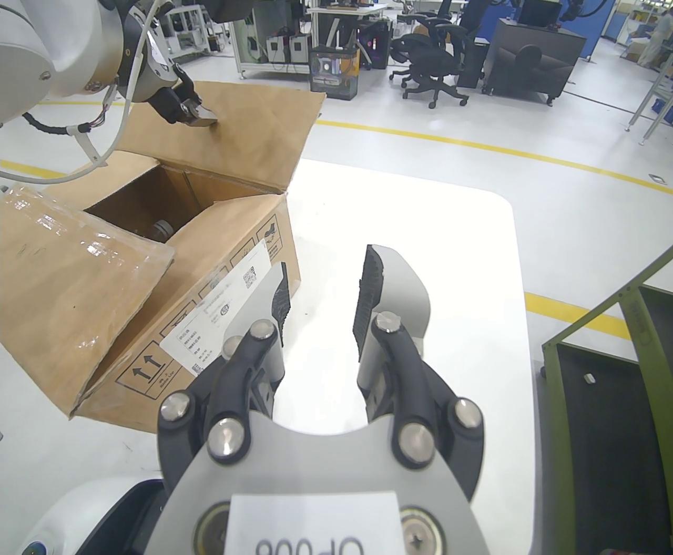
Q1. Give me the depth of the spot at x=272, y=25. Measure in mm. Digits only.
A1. 2869

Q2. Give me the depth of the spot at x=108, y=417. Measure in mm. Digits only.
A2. 161

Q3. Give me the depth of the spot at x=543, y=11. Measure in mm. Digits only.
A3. 2114

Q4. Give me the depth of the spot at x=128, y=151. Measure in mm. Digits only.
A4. 344

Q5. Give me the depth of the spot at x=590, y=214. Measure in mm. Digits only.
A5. 1406

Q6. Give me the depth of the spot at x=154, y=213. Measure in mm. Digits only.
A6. 409

